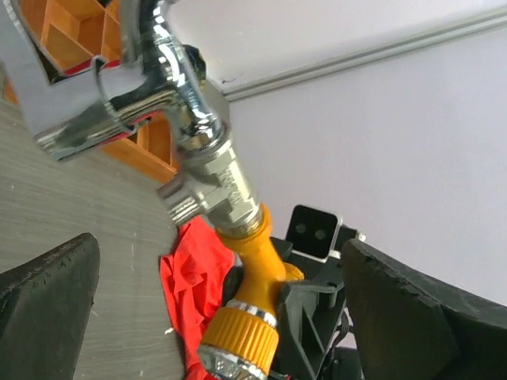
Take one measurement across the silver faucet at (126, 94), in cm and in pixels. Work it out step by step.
True span ≈ 5.7 cm
Opposite edges: (28, 128), (193, 71)
Apparent span = √((193 - 28)² + (128 - 71)²) = 175 px
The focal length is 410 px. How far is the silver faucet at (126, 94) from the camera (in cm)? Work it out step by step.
Depth = focal length · true span / apparent span = 410 · 5.7 / 175 = 13.4 cm
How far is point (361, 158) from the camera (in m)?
0.876
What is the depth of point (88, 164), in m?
0.531
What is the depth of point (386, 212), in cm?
82.6
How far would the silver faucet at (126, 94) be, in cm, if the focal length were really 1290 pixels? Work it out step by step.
Depth = focal length · true span / apparent span = 1290 · 5.7 / 175 = 42.0 cm
